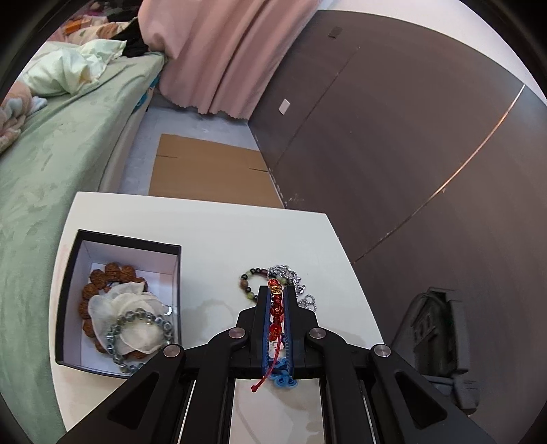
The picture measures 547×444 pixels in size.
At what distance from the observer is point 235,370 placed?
64 mm

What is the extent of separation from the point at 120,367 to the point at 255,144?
1.528m

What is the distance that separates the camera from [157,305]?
6.43 inches

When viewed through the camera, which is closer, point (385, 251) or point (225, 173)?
point (385, 251)

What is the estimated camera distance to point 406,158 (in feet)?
1.858

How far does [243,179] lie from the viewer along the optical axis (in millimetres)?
1117

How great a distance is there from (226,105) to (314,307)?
1583mm

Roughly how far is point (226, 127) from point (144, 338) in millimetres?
1582

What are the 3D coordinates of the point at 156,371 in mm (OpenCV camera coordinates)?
(-40, 45, 51)

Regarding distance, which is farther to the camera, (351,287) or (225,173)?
(225,173)

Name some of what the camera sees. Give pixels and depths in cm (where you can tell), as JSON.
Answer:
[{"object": "red bead bracelet", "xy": [276, 309]}, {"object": "white table", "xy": [212, 225], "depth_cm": 27.8}, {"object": "black box", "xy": [68, 293]}, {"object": "dark brown wall", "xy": [392, 136], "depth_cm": 60.1}]

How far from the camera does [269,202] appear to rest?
1103 mm

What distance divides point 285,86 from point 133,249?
56.94 inches

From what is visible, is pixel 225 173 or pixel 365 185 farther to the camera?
pixel 225 173

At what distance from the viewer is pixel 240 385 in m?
0.173

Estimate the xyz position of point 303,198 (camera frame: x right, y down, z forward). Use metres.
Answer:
(0.139, -0.187, 1.004)

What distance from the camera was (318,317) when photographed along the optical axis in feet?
0.884

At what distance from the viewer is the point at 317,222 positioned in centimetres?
39.2
